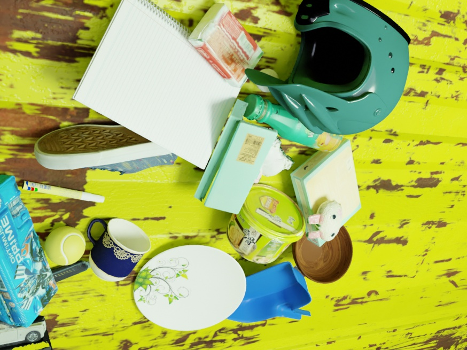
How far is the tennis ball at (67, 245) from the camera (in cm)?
82.8
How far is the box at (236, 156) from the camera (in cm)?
83.9
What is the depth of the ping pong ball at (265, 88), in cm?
83.9
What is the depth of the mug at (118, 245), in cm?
87.1
